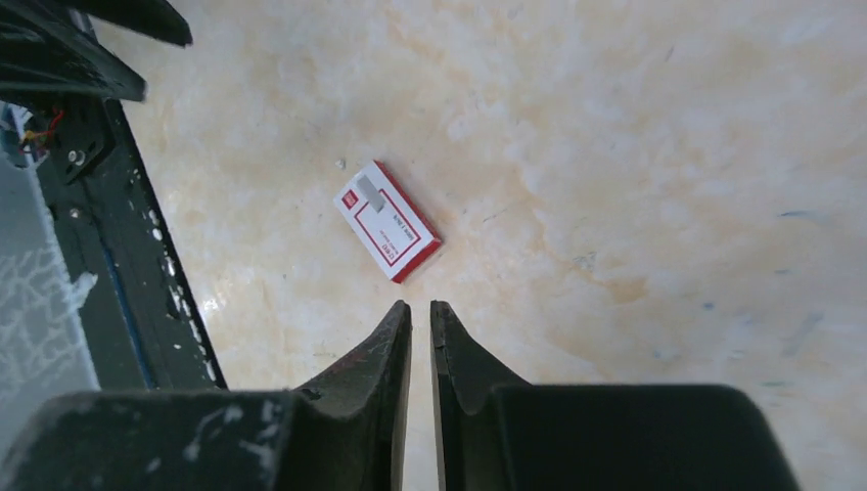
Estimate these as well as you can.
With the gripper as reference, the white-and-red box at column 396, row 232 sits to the left.
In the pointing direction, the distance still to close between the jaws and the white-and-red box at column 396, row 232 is 10.2 centimetres.
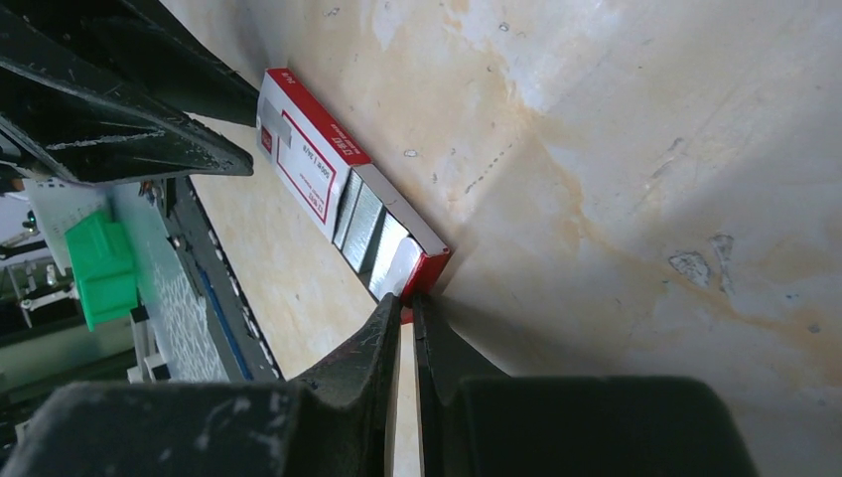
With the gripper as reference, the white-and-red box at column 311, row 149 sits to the left.
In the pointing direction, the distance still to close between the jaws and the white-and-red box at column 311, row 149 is 5.1 centimetres.
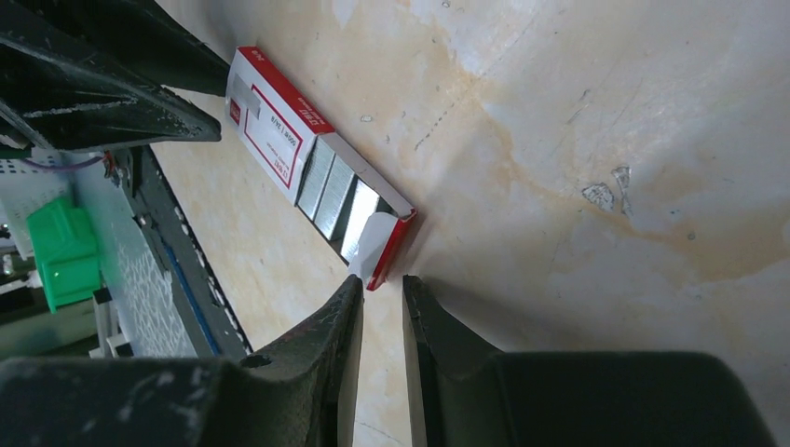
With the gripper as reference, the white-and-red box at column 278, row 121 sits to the left.
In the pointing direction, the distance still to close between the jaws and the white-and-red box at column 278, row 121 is 6.3 centimetres.
